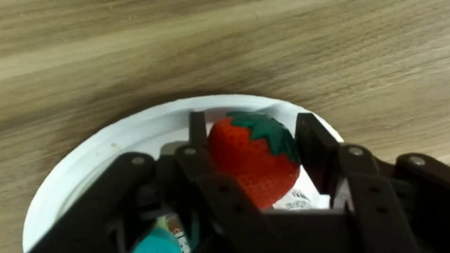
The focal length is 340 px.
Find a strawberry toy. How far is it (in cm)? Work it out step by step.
Position in the image: (251, 169)
Edges: (221, 118), (292, 188)
Size in pixels = √((292 - 221)² + (188 - 118)²) = 100 px
Physical size ≈ 4.6 cm
Depth = focal length × physical size / size in pixels = 340 × 4.6 / 100 = 15.6 cm
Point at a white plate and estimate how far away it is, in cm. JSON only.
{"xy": [50, 192], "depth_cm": 18.5}
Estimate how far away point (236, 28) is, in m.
0.179
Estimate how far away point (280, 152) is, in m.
0.152
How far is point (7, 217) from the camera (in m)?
0.209
